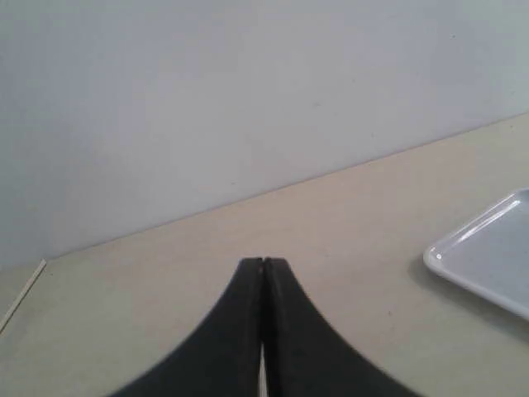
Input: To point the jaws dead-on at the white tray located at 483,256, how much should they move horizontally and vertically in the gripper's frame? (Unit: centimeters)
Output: right: 22.5, then down: 15.0
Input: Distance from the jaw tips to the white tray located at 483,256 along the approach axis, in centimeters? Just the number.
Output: 26.7
